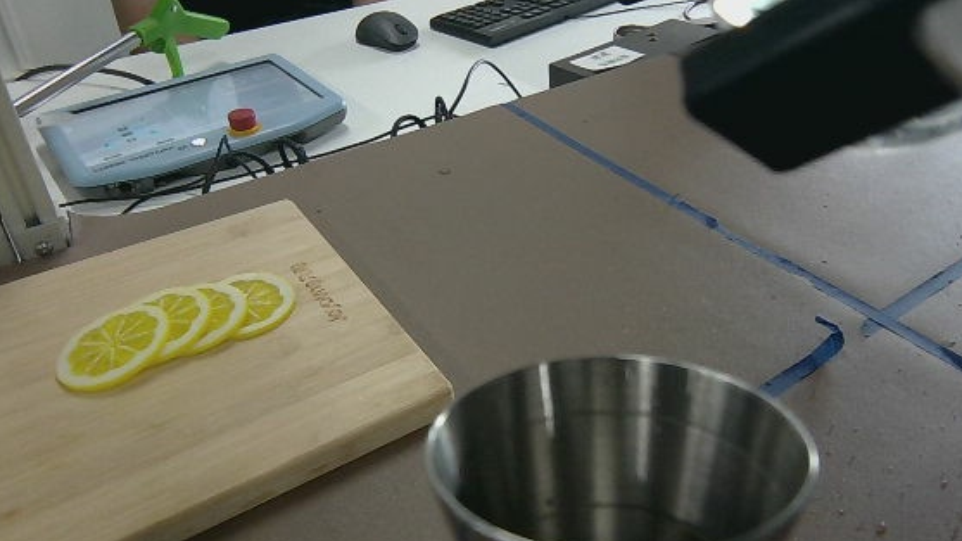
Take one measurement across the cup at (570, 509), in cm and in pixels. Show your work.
Real size ~ 4.3 cm
Endpoints: (444, 509), (800, 509)
Size in the image = 800 - 444 = 356 px
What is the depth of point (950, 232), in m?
0.546
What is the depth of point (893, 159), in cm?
63.7
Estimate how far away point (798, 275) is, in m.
0.507
